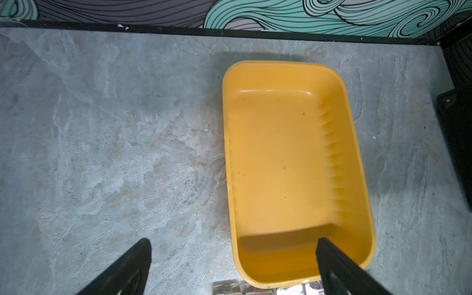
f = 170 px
How far away along the pointing direction is the yellow tray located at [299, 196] from the gripper fingertips? Answer in a sentence.
Along the tool axis, the yellow tray sits beyond the tool tip by 0.202 m.
does the gripper need to shift right to line up with the yellow tray
Yes or no?
yes
